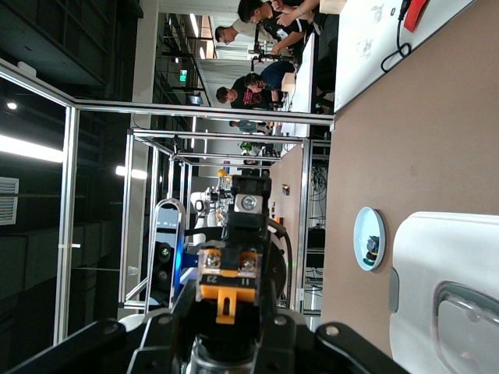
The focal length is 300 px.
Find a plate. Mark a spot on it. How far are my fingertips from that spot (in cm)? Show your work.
Where the fingertips would meet: at (231, 298), depth ~ 16.4 cm
Plate: at (369, 237), depth ~ 86.1 cm
Forward = object depth - fingertip depth = 86.1 - 16.4 = 69.7 cm
Right of the fingertips ~ 35.0 cm
Down from the fingertips ~ 8.1 cm
Straight-line distance = sqrt(forward**2 + right**2 + down**2) = sqrt(69.7**2 + 35.0**2 + 8.1**2) = 78.4 cm
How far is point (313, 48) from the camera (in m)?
2.090
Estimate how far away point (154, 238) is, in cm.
24.2
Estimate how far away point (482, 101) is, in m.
0.498
